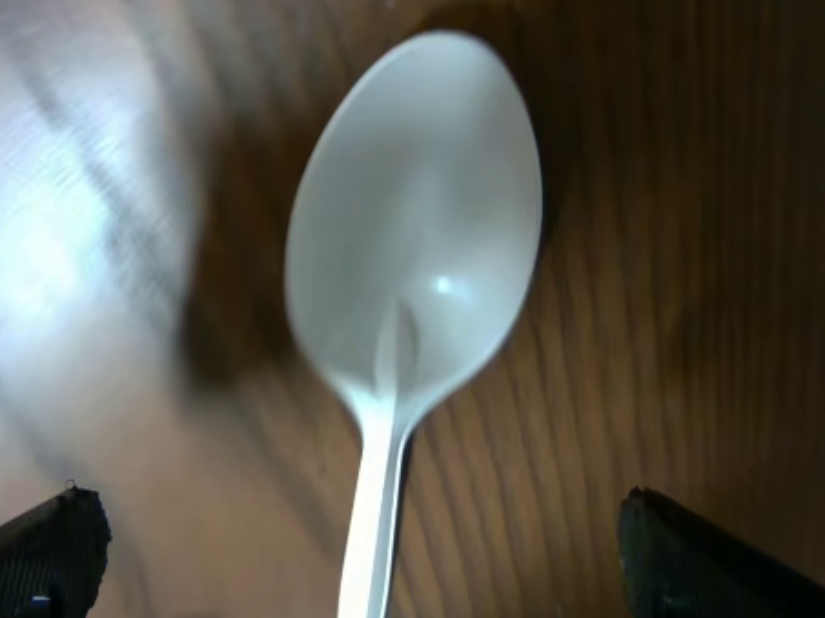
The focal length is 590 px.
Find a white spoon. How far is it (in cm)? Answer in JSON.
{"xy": [417, 203], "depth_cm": 9.2}
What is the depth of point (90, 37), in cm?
8.1
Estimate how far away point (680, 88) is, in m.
0.088
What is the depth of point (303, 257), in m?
0.096
